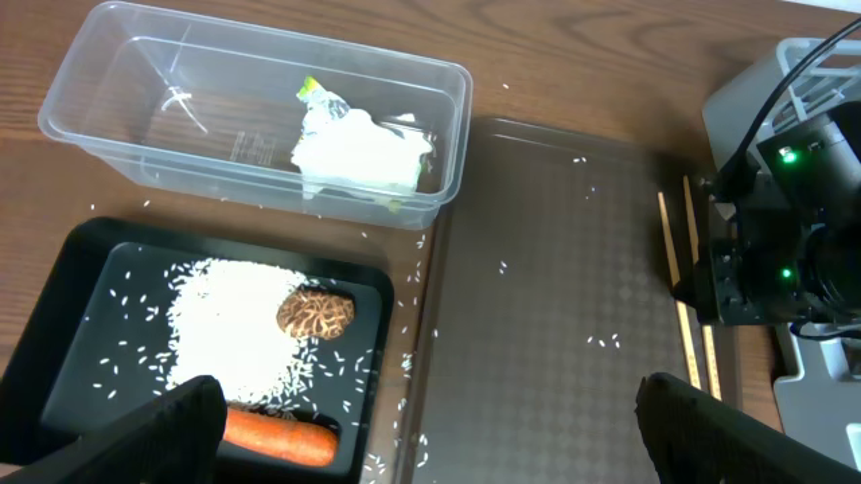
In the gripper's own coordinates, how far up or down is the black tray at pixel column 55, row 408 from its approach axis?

196mm down

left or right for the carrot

left

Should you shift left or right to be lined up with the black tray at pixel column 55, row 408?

left

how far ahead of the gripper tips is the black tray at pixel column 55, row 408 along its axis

~178mm

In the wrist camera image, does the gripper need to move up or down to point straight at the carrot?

down

